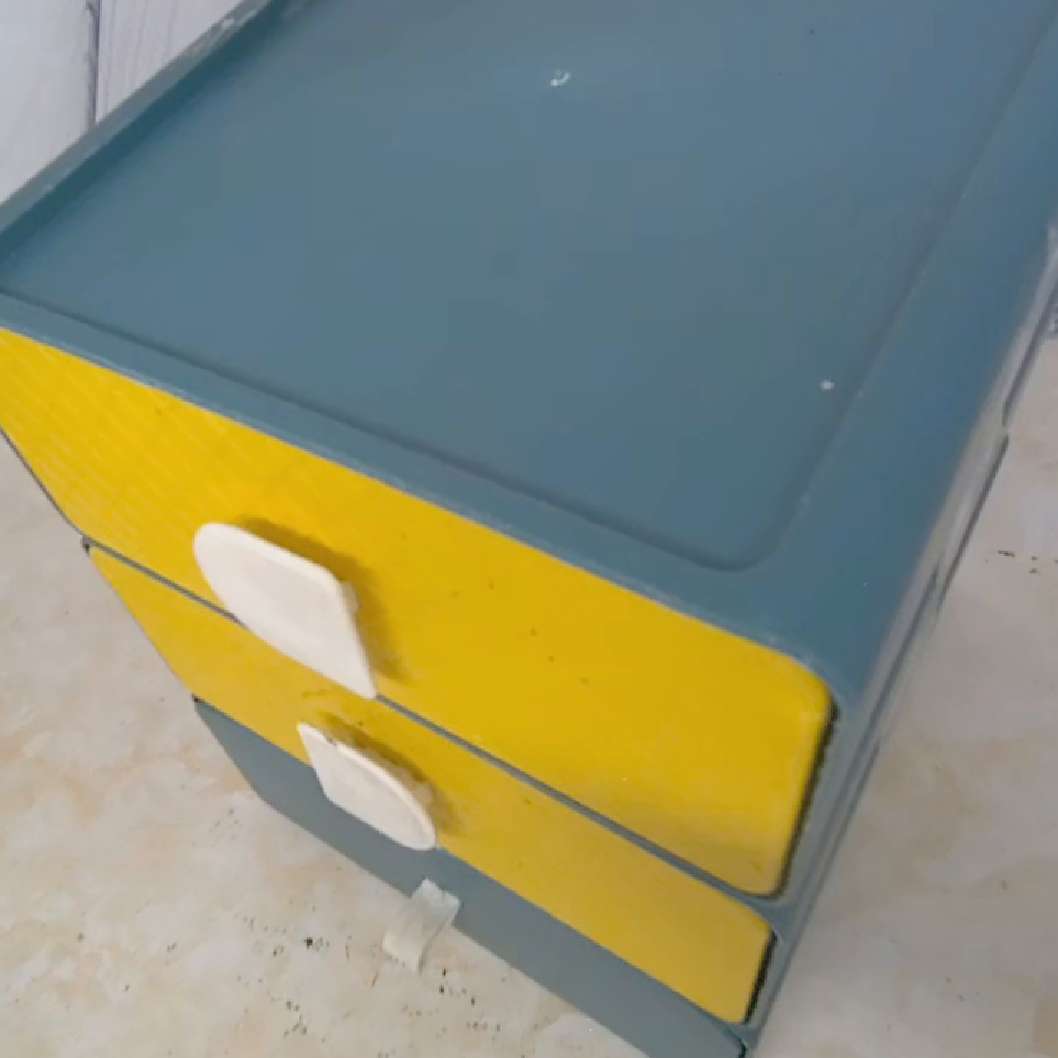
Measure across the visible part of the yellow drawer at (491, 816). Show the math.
Physical size ≈ 16.6 cm
Edge pixels: (116, 589), (758, 978)
Apparent size = √((758 - 116)² + (978 - 589)²) = 751 px
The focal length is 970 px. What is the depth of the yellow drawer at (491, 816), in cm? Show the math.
Distance from the camera = focal length × physical size / apparent size = 970 × 16.6 / 751 = 21.4 cm
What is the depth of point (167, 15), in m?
0.469
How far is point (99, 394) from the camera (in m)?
0.164
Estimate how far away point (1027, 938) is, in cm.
28.9
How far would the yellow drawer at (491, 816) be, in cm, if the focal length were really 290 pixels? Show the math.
Distance from the camera = focal length × physical size / apparent size = 290 × 16.6 / 751 = 6.4 cm
